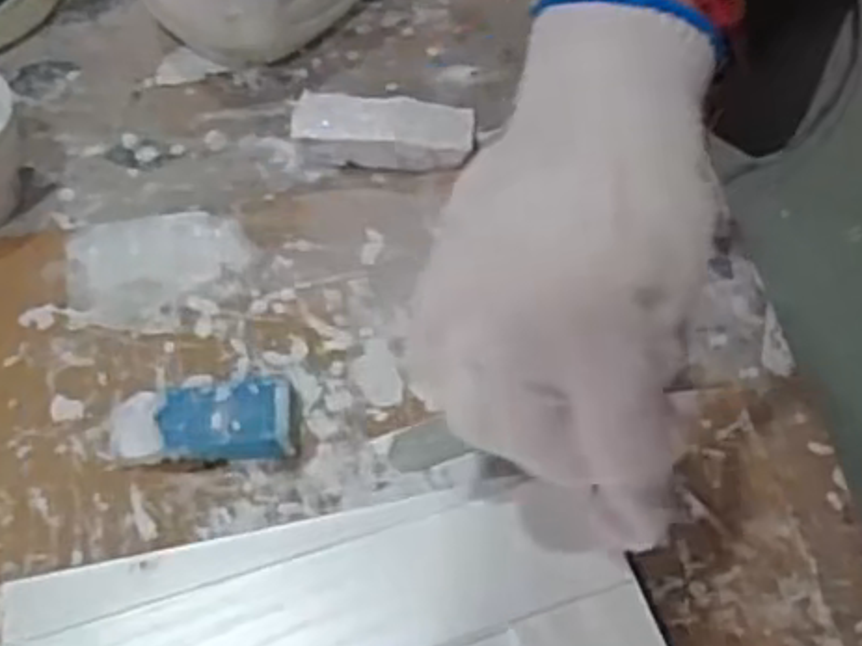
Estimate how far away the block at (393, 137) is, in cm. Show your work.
Edge pixels: (289, 126), (475, 139)
Actual size: about 7.9 cm
Size in the image = sqrt((475 - 289)^2 + (139 - 126)^2) = 186 px
Focal length: about 1130 px
Distance from the camera = focal length * actual size / size in the image = 1130 * 7.9 / 186 = 48.0 cm
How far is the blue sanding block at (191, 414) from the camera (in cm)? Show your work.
Edge pixels: (110, 427), (297, 416)
Actual size: about 6.5 cm
Size in the image = sqrt((297 - 110)^2 + (427 - 416)^2) = 187 px
Distance from the camera = focal length * actual size / size in the image = 1130 * 6.5 / 187 = 39.3 cm
